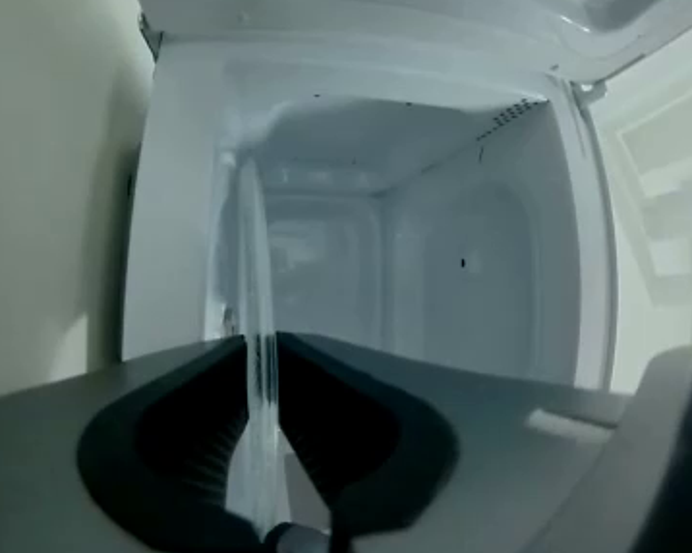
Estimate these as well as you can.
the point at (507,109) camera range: 144 millimeters
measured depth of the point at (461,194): 229 millimeters
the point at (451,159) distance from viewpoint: 225 millimeters
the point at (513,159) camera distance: 168 millimeters
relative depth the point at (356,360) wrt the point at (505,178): -94 millimeters
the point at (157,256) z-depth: 86 millimeters
